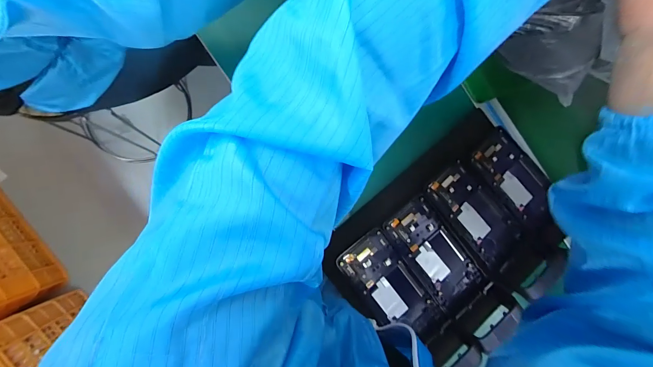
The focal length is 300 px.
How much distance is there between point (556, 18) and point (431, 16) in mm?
211

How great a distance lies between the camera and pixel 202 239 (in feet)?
0.42

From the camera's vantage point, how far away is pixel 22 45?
38.5cm

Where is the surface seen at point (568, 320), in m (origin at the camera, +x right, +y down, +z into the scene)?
(0.192, 0.109, 0.238)

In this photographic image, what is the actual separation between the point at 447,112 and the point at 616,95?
267mm

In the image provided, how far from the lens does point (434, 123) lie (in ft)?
1.49

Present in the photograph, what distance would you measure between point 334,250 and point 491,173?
0.883ft

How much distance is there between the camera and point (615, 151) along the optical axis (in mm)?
193

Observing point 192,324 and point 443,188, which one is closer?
point 192,324

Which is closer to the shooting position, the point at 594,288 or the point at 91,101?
the point at 594,288

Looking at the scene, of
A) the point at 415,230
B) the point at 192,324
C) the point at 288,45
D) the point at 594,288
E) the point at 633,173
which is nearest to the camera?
the point at 192,324

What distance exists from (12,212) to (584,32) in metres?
1.52

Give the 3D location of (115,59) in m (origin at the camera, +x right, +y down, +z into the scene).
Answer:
(-0.384, -0.226, 0.546)

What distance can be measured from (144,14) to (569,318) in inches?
16.94

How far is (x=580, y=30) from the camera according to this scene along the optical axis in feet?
0.93

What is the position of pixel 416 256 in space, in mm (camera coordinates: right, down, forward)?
(130, 106, 431)

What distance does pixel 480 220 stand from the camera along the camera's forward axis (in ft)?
1.48

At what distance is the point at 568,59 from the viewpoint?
317mm

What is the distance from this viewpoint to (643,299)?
0.19 m

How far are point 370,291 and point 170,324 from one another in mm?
342

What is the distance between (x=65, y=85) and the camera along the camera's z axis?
0.52m

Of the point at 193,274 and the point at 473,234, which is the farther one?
the point at 473,234

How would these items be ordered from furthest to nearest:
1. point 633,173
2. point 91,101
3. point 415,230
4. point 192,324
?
point 91,101, point 415,230, point 633,173, point 192,324
